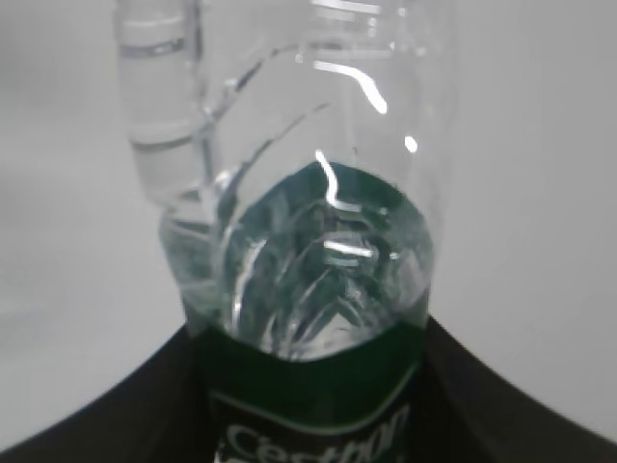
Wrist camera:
Need to know the nearer one: point (413, 81) or point (240, 385).
Answer: Point (240, 385), I think.
Point (149, 348) is how far from the camera? Roughly is fine.
Answer: 14 inches.
Range to point (124, 42)? Roughly is fine.
Answer: That's 12 inches.
